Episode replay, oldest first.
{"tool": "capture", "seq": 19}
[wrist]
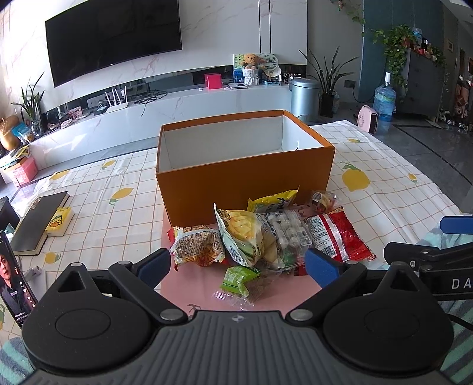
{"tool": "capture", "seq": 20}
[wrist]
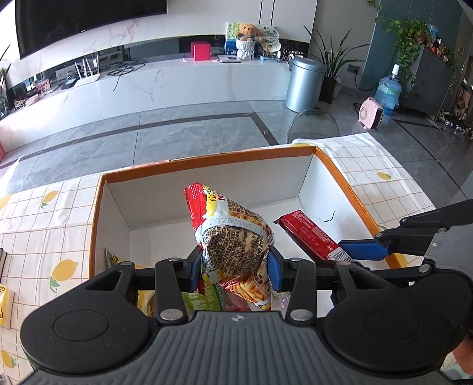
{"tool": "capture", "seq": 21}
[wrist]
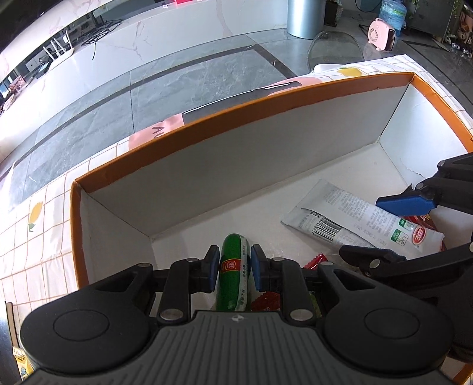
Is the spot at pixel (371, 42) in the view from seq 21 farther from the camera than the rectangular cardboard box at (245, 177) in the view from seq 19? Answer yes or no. yes
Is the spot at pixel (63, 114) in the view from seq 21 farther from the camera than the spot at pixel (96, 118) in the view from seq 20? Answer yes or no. no
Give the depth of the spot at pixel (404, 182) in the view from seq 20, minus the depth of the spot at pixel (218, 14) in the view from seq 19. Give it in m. -0.93
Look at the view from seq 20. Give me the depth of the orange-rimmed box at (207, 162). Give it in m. 0.27
